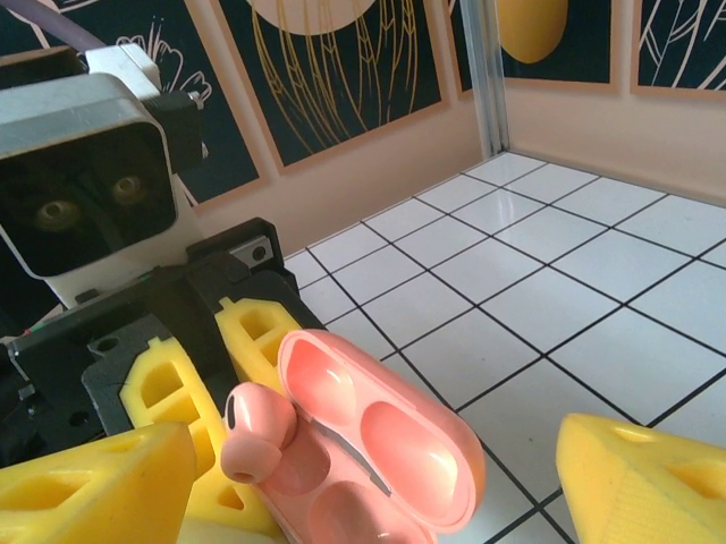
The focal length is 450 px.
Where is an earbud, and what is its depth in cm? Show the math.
Position in the image: (261, 418)
Opposite edges: (254, 482), (264, 387)
Size in the image = √((264 − 254)² + (482 − 387)²) = 96 px
Real size ≈ 2.1 cm
Depth = focal length × real size ÷ size in the image = 450 × 2.1 ÷ 96 = 9.8 cm
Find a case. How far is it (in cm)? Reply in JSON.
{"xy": [356, 459], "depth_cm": 9.7}
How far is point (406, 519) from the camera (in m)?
0.091
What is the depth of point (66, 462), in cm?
7.3
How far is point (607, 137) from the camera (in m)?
0.652
